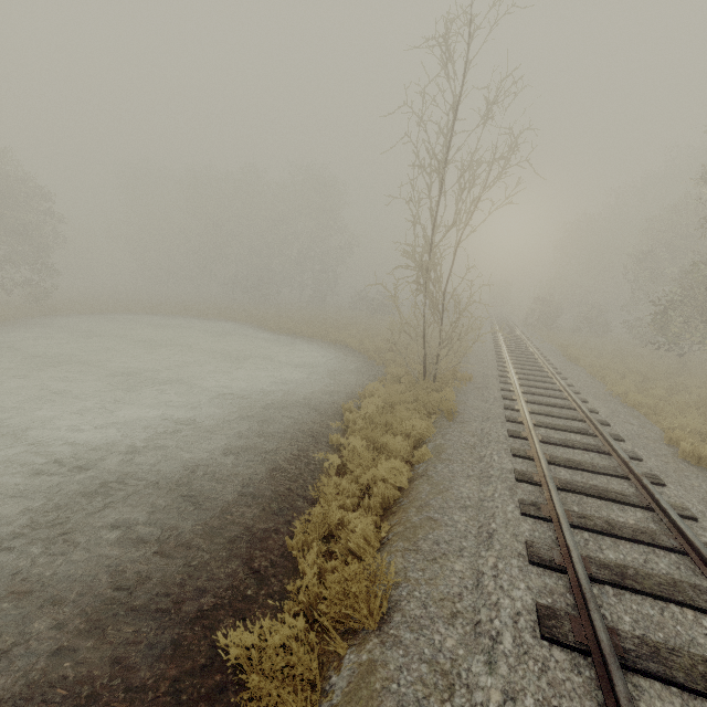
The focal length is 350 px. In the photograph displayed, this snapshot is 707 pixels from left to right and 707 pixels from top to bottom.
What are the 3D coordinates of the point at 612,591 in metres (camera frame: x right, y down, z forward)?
(2.87, 2.64, 3.92)

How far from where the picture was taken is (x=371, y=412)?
934 centimetres

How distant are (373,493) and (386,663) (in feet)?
9.90

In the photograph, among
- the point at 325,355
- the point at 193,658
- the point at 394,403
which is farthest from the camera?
the point at 325,355

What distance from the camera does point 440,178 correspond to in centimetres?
895

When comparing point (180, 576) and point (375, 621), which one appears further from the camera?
point (180, 576)

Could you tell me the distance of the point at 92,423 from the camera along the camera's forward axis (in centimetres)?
916

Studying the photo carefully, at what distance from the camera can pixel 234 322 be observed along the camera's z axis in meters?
30.0

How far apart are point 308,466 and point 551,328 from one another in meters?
32.8

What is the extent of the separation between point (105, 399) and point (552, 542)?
476 inches

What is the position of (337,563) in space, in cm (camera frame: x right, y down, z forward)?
(-19, 251, 421)

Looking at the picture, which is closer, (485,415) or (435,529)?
(435,529)

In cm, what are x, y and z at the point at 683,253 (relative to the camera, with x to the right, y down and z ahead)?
(2278, -691, 2442)

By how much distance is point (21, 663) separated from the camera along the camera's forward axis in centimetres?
355

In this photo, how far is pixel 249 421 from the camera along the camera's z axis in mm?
9781

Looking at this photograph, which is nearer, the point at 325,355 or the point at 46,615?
the point at 46,615

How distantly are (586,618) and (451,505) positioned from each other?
2.21 metres

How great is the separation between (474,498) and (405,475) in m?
1.22

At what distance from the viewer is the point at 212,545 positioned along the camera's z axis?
5.22 meters

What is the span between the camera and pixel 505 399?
34.9 ft

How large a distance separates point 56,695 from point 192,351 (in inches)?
639

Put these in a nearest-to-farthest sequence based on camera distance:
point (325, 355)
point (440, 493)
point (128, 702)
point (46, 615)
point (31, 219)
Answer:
point (128, 702), point (46, 615), point (440, 493), point (325, 355), point (31, 219)
